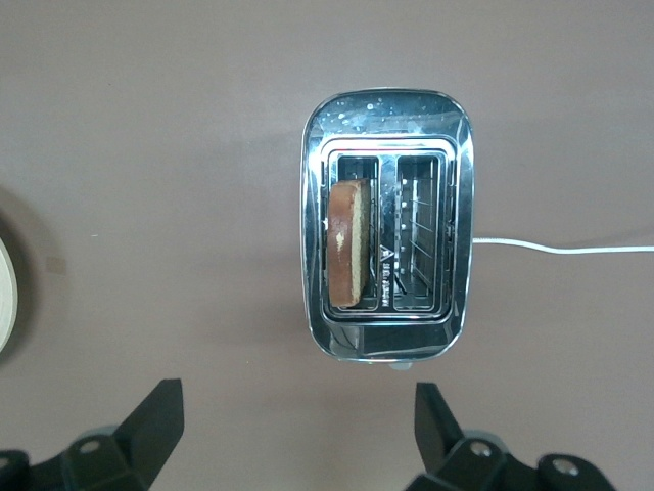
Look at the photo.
As the crow flies, the spot at pixel [272, 171] to the toaster @ [386, 114] is 22.9 centimetres.
The photo places the toaster @ [386, 114] at a depth of 33.6 centimetres.
By my estimate, the bread @ [346, 243] is 30.5 centimetres from the camera.
